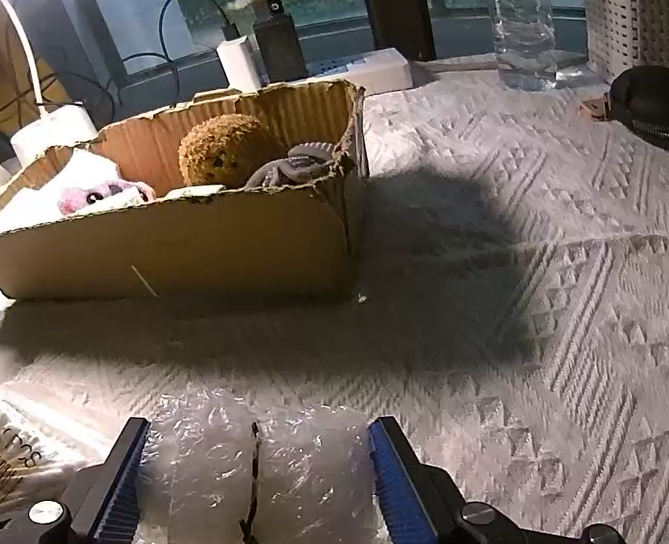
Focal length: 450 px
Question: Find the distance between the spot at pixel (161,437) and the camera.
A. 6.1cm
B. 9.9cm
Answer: B

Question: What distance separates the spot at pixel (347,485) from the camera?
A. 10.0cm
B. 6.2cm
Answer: A

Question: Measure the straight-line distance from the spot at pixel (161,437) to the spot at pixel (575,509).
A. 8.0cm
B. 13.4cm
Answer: B

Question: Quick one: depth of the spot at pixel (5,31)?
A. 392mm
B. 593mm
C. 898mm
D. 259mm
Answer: A

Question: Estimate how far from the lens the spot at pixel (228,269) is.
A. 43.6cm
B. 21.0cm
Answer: B

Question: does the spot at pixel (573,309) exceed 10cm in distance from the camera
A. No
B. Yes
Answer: B

